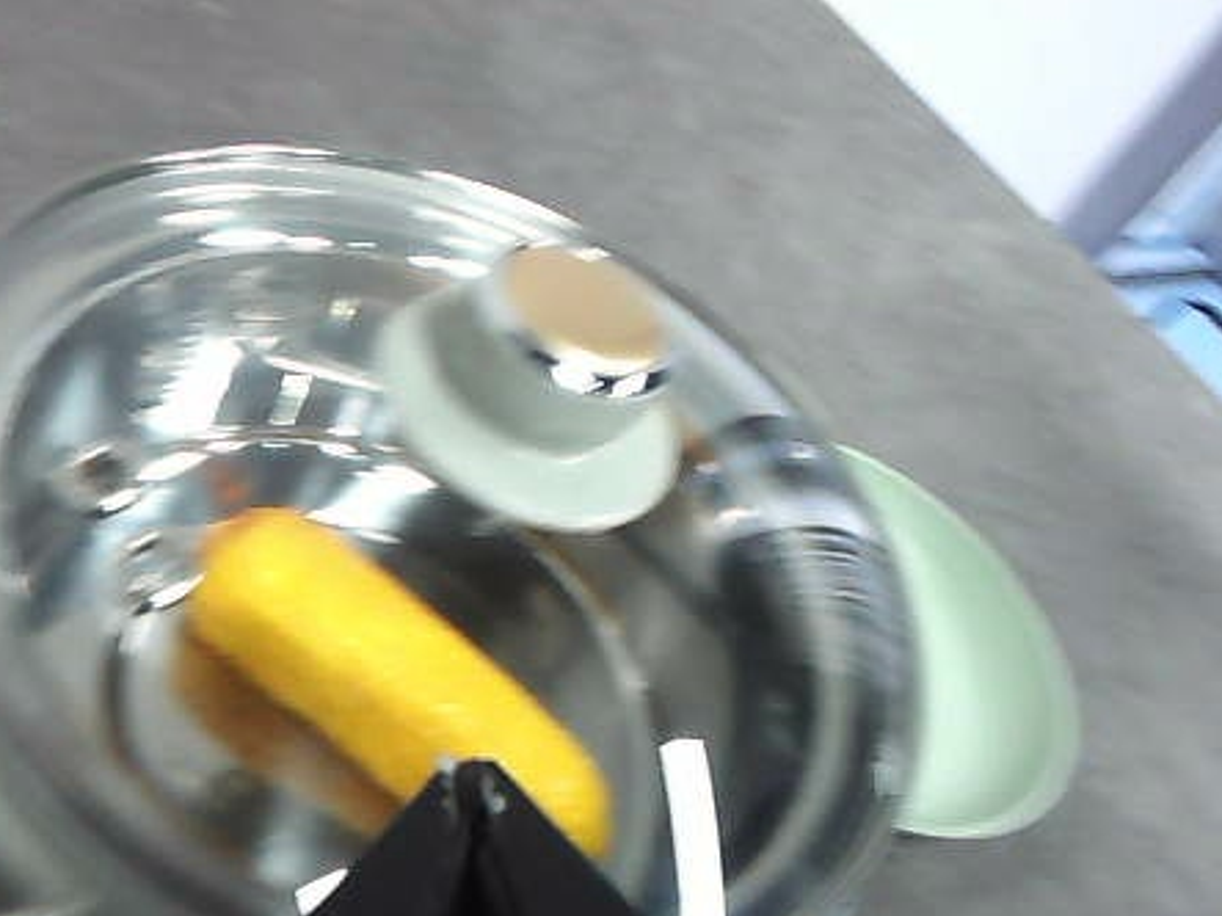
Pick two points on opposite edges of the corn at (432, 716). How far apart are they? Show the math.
Real span ~ 13.4 cm
Edge pixels: (209, 537), (603, 854)
Span in pixels = sqrt((603 - 209)**2 + (854 - 537)**2) = 506 px
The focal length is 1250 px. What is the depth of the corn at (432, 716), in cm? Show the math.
Depth = focal length * real span / span in pixels = 1250 * 13.4 / 506 = 33.1 cm
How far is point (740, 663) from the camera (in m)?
0.36
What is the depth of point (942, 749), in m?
0.51
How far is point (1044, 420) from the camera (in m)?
0.74
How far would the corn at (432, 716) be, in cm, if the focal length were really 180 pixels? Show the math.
Depth = focal length * real span / span in pixels = 180 * 13.4 / 506 = 4.8 cm
